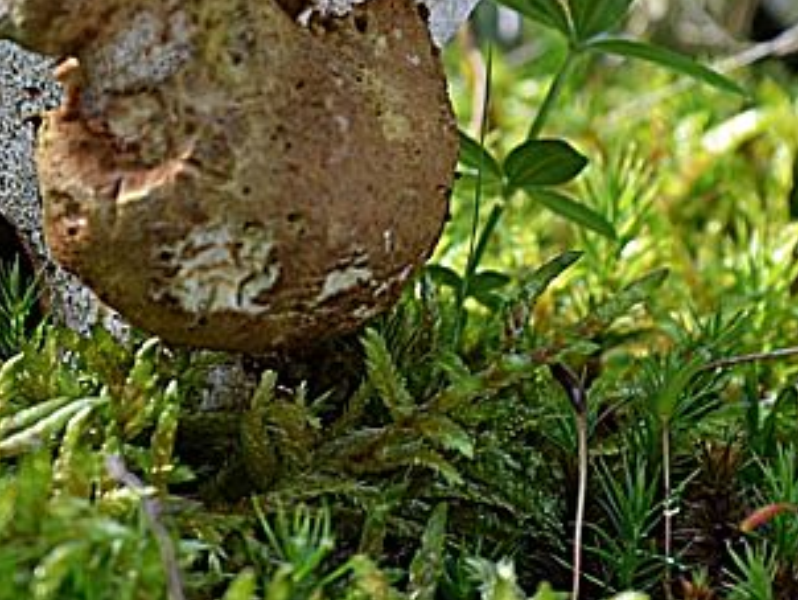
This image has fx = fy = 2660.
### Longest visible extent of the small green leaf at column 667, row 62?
0.6 in

